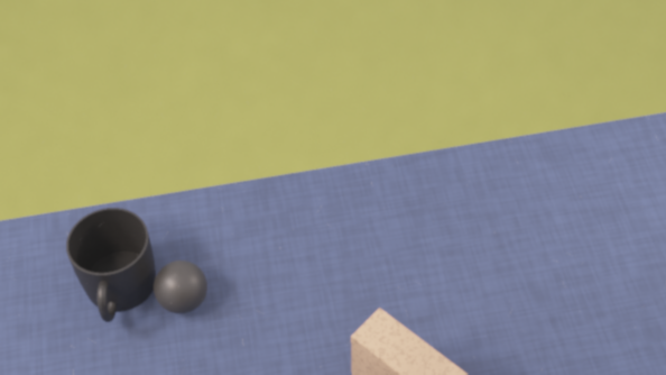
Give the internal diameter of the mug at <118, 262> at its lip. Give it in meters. about 0.084 m
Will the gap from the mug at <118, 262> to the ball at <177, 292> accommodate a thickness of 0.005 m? yes
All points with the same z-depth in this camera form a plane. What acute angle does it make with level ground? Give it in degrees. about 37 deg
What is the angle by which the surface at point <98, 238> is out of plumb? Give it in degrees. about 3 deg
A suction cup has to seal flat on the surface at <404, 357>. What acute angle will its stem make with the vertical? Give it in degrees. about 0 deg
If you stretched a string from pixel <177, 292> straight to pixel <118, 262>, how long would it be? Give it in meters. about 0.118 m
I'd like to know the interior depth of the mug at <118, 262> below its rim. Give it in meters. about 0.079 m
